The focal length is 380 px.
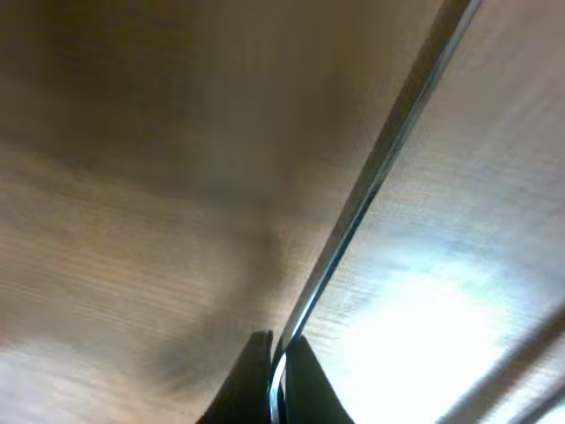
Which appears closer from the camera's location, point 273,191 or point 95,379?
point 273,191

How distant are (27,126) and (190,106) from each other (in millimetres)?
50

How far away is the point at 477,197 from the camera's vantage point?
0.098 m

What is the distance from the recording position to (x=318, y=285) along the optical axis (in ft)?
0.369

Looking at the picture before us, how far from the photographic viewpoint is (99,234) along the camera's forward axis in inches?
4.58

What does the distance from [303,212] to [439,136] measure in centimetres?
4.0

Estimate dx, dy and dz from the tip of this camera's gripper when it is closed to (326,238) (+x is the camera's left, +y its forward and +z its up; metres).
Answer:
(-0.014, 0.012, 0.027)

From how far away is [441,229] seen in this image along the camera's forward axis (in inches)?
4.02

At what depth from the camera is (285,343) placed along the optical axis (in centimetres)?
12.0

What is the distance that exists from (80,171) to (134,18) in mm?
46

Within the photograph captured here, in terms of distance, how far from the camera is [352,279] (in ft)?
0.362

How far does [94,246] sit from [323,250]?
0.232 feet

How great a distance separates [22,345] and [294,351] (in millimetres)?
114

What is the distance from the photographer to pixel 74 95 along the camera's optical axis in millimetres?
103

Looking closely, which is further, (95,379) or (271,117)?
(95,379)

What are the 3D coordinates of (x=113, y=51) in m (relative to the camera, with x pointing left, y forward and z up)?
(0.044, 0.098, 0.042)

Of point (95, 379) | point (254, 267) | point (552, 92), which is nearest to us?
point (552, 92)

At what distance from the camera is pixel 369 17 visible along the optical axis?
89mm

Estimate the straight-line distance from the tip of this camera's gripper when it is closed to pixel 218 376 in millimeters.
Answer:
45

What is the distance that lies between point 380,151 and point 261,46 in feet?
0.129

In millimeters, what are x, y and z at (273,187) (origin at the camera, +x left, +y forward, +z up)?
(2, 105, 7)

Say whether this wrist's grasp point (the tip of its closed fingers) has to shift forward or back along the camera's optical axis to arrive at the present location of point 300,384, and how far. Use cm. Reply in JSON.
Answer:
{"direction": "back", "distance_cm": 2.9}

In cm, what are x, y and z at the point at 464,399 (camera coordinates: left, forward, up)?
(-5.7, 11.9, -5.9)

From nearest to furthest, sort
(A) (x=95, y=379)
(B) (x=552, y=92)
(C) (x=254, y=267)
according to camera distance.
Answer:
(B) (x=552, y=92), (C) (x=254, y=267), (A) (x=95, y=379)

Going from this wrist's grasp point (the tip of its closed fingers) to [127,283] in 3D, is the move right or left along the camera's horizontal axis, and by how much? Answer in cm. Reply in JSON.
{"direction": "left", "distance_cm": 4.8}

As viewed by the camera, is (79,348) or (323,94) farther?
(79,348)

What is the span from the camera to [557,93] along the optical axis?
88mm
